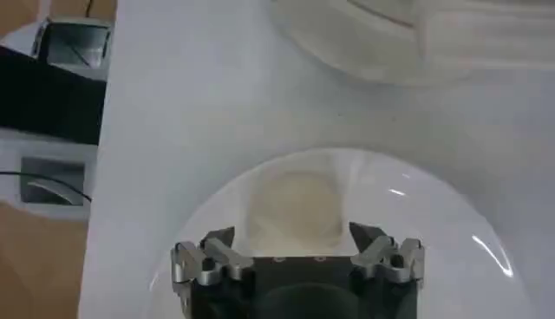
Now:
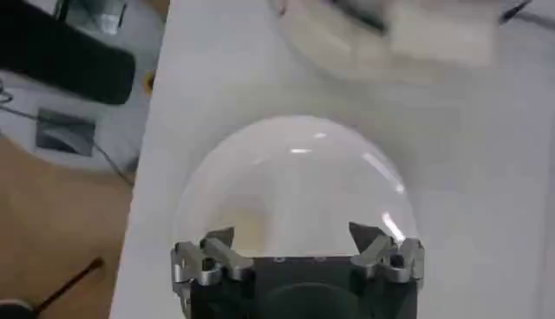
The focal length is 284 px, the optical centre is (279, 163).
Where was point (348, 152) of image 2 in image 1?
[403, 191]
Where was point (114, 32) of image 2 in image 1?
[98, 63]
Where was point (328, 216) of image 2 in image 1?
hidden
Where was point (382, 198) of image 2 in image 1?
[468, 258]
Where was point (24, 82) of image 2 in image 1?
[3, 132]
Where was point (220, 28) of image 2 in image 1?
[190, 30]
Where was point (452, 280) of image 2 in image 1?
out of view
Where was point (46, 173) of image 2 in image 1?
[46, 225]
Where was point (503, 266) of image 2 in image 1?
out of view
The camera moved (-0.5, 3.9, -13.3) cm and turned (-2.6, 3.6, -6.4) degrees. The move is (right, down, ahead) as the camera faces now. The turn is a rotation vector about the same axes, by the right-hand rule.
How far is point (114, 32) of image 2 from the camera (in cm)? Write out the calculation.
In image 1: (98, 63)
Lens distortion: small
Without the rotation = (98, 63) rotated by (2.6, -3.6, 6.4) degrees = (82, 22)
Shift in x = 82 - 114 = -32 px
Pixels from centre = 82 - 279 = -197 px
Depth = (focal length * move right - pixels from centre * move ahead) / shift = (284 * (-0.5) - (-197) * (-13.3)) / (-32) = (-142 - 2620.1) / (-32) = -2762.1 / (-32) = 86.3 cm
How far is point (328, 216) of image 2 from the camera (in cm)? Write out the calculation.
In image 1: hidden, so can't triangulate
Depth ~ 38.2 cm
